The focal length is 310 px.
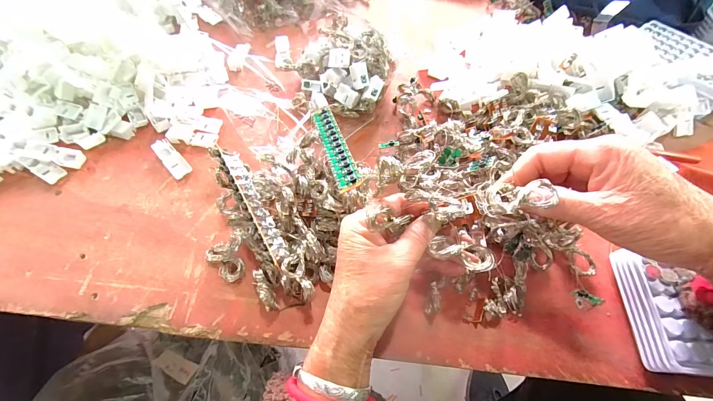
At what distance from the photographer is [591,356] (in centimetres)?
24.4

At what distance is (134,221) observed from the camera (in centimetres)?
31.3

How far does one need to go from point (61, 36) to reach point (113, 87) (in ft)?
0.357

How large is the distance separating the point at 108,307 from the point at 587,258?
16.83 inches

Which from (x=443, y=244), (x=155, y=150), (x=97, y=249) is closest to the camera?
(x=443, y=244)

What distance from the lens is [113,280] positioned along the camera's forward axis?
28.2cm

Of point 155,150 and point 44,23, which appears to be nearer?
point 155,150

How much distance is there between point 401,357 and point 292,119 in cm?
27.7

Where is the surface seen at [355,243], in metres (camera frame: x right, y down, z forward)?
(-0.001, 0.030, 0.216)

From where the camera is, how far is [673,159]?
325 millimetres

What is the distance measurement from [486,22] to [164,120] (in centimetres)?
44.5

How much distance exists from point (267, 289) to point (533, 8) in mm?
549

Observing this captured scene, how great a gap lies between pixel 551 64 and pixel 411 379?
667 millimetres

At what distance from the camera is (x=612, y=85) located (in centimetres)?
34.8

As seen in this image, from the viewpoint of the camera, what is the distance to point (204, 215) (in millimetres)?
314

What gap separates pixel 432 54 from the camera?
0.430 meters

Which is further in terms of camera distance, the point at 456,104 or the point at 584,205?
the point at 456,104

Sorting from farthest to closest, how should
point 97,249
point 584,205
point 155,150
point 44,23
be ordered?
1. point 44,23
2. point 155,150
3. point 97,249
4. point 584,205

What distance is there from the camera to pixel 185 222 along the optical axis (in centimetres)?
31.1

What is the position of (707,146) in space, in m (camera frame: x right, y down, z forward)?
(0.398, -0.062, 0.346)

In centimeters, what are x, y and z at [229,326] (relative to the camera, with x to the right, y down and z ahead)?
(-10.7, 10.6, 25.7)

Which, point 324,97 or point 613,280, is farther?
point 324,97

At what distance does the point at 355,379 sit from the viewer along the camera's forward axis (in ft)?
0.698
